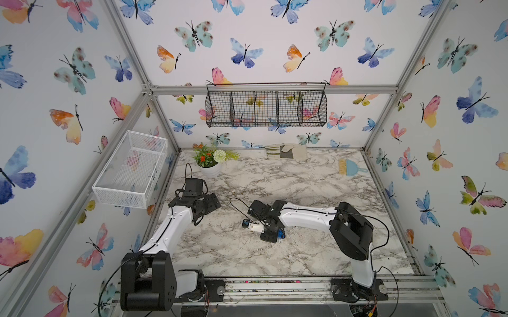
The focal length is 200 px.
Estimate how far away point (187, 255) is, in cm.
84.3
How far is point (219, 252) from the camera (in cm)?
85.0
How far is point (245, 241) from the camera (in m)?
0.88
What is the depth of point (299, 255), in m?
0.84
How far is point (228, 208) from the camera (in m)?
0.98
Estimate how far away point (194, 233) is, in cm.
90.0
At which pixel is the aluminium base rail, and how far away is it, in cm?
(187, 286), 59.6 cm
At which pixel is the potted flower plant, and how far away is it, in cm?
(208, 160), 98.6 cm
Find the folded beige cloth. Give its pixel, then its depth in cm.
(290, 151), 122.3 cm
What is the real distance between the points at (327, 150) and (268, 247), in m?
0.69
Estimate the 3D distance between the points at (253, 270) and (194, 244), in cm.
28.0
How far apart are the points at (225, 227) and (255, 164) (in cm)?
40.0
